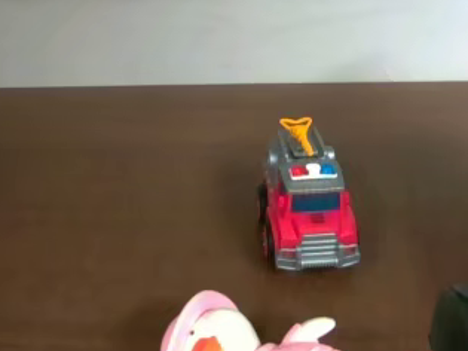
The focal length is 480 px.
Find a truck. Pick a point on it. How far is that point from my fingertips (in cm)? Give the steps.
Where the fingertips would meet: pixel (203, 313), depth ~ 9.5 cm
Truck: pixel (306, 217), depth ~ 32.6 cm
Ahead = object depth - fingertip depth = 32.6 - 9.5 = 23.1 cm
Right of the fingertips ~ 6.7 cm
Down from the fingertips ~ 1.7 cm
Straight-line distance = sqrt(ahead**2 + right**2 + down**2) = sqrt(23.1**2 + 6.7**2 + 1.7**2) = 24.1 cm
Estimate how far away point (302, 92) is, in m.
0.59
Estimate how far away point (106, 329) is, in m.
0.30
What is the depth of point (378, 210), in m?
0.39
